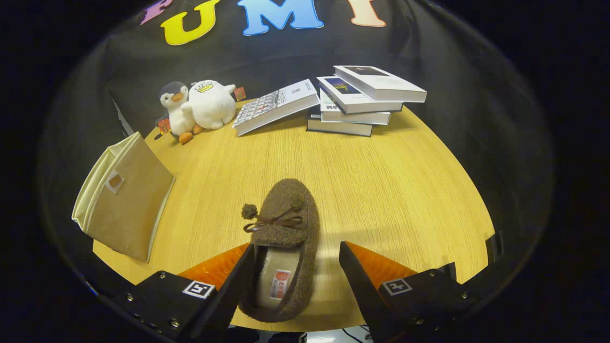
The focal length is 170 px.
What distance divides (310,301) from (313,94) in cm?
46.1

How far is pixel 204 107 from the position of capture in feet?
1.436

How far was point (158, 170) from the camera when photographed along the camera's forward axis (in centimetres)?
31.0

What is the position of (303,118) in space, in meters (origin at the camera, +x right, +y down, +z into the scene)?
(-0.003, -0.171, 0.470)

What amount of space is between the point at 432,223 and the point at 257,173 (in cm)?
35.7

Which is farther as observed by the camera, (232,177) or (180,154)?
(180,154)

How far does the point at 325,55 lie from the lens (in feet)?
2.016

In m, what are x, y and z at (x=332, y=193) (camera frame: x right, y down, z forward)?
(0.048, 0.044, 0.300)

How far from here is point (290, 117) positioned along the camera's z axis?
0.479 metres

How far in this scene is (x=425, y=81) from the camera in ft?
1.816

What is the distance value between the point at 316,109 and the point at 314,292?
0.449 m

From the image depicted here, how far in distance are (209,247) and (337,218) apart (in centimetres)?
22.7

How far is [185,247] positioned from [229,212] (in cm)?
12.1

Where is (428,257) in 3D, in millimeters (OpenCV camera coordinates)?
(196, 150, 191)

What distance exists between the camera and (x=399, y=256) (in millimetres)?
203

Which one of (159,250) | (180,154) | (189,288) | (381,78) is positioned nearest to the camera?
(189,288)

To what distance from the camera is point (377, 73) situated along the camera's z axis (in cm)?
39.7

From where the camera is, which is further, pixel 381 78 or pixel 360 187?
pixel 381 78

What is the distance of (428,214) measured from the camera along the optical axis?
9.64 inches

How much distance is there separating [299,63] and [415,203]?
754 millimetres

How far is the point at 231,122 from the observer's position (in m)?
0.516

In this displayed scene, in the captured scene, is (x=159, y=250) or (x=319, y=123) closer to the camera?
(x=159, y=250)

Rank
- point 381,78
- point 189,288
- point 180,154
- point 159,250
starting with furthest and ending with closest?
point 180,154
point 381,78
point 159,250
point 189,288
